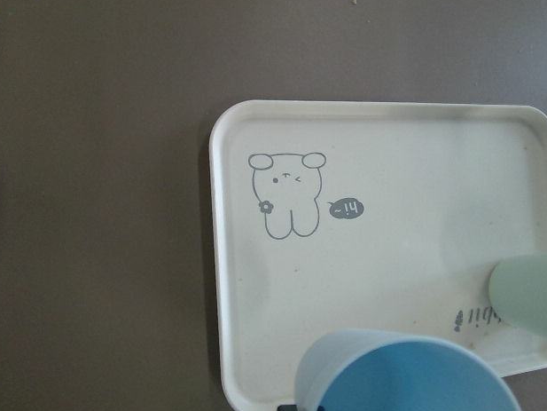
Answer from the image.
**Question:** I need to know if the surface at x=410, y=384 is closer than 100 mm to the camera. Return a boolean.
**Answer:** false

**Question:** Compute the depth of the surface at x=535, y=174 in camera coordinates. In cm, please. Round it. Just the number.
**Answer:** 37

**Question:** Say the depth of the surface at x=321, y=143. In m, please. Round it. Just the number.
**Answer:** 0.31

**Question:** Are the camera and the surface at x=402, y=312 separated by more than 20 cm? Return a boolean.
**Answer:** true

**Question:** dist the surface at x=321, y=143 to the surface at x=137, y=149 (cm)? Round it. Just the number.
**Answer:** 13

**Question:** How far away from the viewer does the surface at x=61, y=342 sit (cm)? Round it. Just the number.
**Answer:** 26

